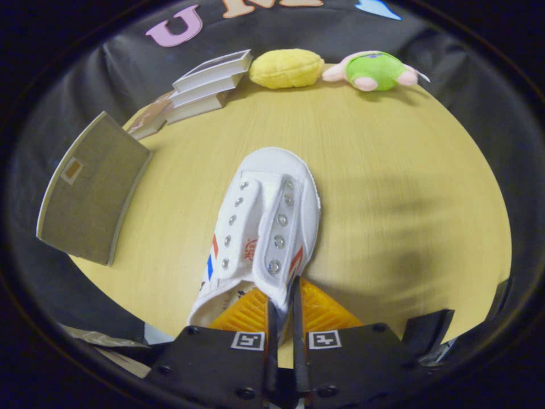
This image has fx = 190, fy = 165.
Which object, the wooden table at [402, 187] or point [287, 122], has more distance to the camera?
point [287, 122]

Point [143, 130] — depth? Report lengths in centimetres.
about 36.9 cm

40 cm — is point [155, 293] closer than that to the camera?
yes

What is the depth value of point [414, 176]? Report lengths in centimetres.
about 18.5 cm

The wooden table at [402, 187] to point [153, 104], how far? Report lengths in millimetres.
about 744 mm

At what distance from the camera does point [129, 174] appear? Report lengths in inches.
about 11.4 in

